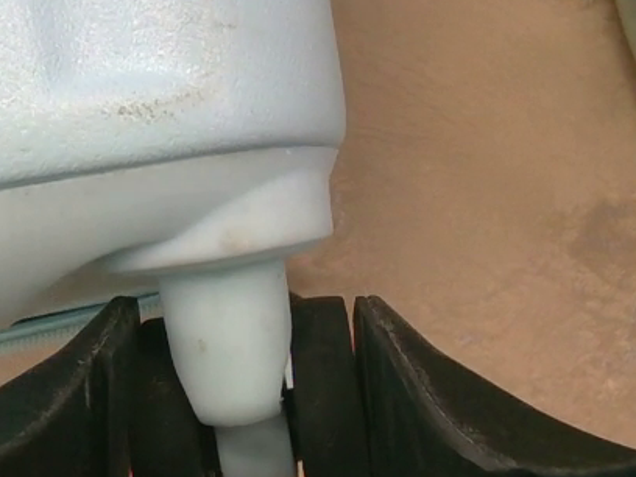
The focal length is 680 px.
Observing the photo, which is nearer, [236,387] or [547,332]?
[236,387]

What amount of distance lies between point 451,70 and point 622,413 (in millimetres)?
200

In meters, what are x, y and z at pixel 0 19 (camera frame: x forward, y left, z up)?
(0.116, 0.056, 0.039)

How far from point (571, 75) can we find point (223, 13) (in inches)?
11.68

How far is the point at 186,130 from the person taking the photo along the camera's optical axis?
0.388 ft

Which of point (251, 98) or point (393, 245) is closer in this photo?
point (251, 98)

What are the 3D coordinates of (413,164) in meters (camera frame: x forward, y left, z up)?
(0.347, -0.047, 0.037)

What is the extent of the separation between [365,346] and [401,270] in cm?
21.9

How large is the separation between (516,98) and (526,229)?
0.225ft

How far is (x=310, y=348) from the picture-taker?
5.11 inches

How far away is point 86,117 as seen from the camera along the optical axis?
0.115 meters

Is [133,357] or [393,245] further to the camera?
[393,245]

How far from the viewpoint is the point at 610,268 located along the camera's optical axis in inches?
14.58

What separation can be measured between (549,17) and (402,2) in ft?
0.270

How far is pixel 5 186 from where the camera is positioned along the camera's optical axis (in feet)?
0.368

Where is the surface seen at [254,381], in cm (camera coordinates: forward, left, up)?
(12.6, 1.2, -2.7)

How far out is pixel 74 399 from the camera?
0.087m

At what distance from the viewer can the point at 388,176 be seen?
13.51 inches

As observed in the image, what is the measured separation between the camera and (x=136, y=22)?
4.70 inches

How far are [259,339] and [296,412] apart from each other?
1.5 centimetres

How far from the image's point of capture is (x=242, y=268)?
13.0 centimetres
